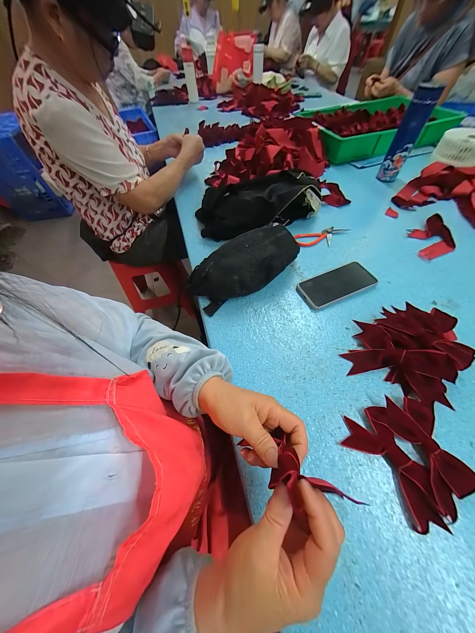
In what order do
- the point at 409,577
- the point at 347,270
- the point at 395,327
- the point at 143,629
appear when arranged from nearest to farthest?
the point at 143,629
the point at 409,577
the point at 395,327
the point at 347,270

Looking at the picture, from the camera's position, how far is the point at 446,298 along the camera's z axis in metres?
0.422

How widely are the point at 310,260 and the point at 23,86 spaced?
71.5 cm

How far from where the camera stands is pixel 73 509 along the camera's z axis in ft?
0.509

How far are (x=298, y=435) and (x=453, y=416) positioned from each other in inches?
10.87

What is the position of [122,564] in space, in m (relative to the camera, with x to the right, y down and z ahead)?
(-0.089, 0.193, 0.159)

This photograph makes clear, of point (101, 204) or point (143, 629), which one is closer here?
point (143, 629)

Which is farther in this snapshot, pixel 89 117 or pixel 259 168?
pixel 259 168

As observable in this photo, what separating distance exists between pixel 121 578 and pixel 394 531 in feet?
0.983

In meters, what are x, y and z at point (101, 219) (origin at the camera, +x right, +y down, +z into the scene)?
(-0.450, -0.321, 0.673)

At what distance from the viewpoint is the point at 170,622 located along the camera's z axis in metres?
0.174

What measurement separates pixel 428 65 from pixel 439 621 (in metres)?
1.862

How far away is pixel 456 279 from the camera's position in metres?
0.442

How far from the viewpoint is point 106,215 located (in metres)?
0.665

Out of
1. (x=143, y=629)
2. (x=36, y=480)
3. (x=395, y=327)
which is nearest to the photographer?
(x=36, y=480)

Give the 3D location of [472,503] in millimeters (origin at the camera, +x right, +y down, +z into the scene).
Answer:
(294, 234, 255)

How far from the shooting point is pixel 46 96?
42.6 centimetres

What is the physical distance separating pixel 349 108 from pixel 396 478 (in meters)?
1.285

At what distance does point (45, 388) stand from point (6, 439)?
0.036 meters

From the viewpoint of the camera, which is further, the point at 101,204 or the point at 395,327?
the point at 101,204

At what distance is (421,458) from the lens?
282 millimetres

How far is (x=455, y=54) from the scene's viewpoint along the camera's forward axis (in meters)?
0.934

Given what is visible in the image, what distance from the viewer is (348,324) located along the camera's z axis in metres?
0.402
